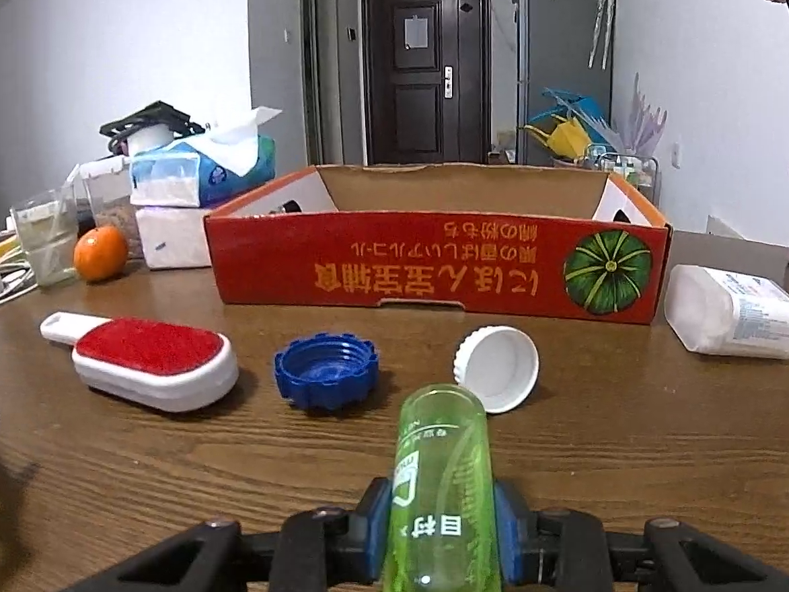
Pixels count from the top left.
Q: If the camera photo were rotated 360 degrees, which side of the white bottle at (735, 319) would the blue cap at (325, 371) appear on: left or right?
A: left
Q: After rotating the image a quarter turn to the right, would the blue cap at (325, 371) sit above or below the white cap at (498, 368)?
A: above
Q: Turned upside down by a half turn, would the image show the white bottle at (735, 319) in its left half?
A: yes
